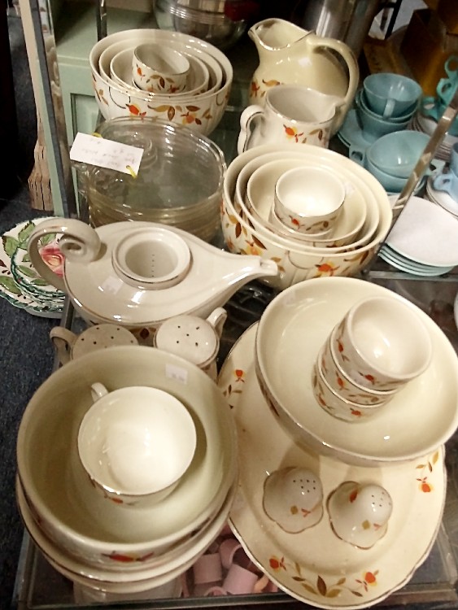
### Quick check: width of the stacked bowl at (102, 514) in centimetres?
23.6 centimeters.

### gripper aperture needed for the teacup at (135, 442) in centimetres?
11.6 centimeters.

### Let's figure out how wide the cream ceramic pitcher at (302, 63) is. Give it in centimetres.
16.2 centimeters.

### What's the overall length of the handwritten price tag in centimetres?
8.6 centimeters.

### What is the longest measurement of the clear glass bowl at (159, 179) in centimetres?
19.0 centimeters.

### How long is the ceramic teapot at (141, 272) physically in centimetres?
27.2 centimeters.

### Tell me which of the cream ceramic pitcher at (302, 63) and the teacup at (135, 442) sits nearer to the lens.
The teacup.

